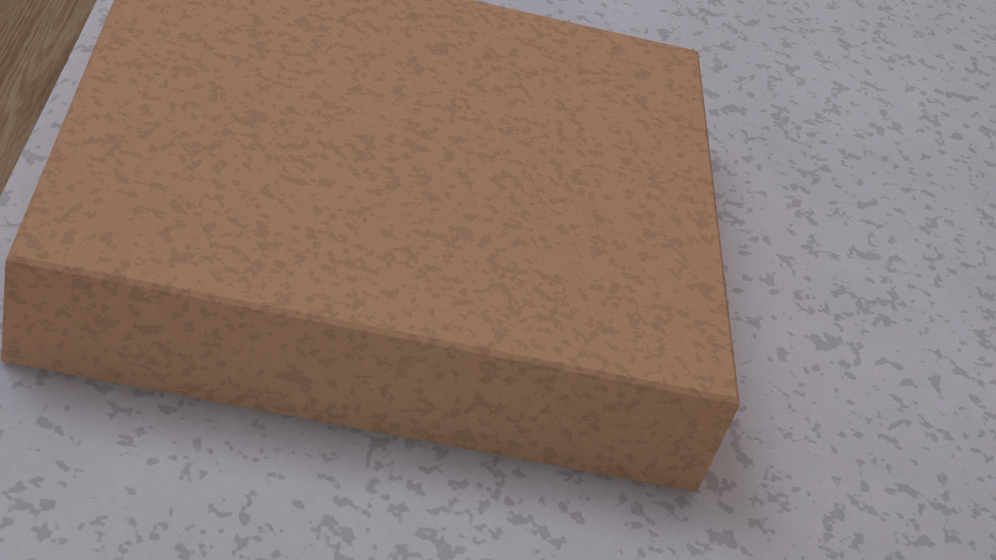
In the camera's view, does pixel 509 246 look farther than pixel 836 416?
No

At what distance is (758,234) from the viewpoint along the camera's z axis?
14.22 inches

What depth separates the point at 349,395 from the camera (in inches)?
11.05

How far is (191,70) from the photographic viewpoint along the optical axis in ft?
1.024

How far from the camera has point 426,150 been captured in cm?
31.1

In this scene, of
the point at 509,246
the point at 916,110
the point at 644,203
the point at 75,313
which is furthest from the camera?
the point at 916,110

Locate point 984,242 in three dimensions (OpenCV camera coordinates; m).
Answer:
(0.119, -0.009, 0.381)

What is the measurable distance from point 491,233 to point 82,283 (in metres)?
0.077

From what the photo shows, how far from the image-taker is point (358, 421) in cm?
28.5

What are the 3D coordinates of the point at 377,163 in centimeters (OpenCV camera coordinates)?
(-2.3, -2.3, 30.4)

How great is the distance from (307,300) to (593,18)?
6.76 inches

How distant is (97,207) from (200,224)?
0.018 m

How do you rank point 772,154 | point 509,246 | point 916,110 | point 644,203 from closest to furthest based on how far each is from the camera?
1. point 509,246
2. point 644,203
3. point 772,154
4. point 916,110

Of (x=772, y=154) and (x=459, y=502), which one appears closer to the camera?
(x=459, y=502)

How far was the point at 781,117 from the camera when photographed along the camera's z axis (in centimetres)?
40.1

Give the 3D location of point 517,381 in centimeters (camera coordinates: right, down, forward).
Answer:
(0.3, 1.8, 27.7)

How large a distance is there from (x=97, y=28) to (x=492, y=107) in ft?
0.324

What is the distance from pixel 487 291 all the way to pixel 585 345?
0.020m

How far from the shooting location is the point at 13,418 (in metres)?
0.270

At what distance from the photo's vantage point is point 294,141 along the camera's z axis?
30.3 centimetres

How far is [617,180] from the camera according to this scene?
31.9 cm

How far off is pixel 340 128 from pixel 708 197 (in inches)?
3.02
